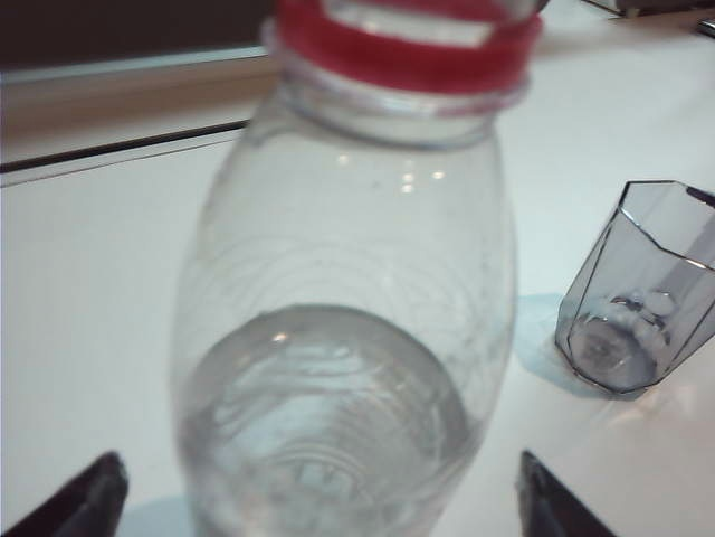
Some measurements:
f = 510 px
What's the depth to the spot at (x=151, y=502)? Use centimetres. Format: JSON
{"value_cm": 21}

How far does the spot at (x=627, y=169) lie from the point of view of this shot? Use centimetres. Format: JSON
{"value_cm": 51}

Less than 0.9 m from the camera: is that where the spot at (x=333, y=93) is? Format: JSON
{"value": true}

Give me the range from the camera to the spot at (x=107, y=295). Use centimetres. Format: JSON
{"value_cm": 29}

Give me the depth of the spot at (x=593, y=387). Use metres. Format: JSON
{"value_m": 0.29}

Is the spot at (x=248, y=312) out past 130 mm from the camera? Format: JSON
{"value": true}

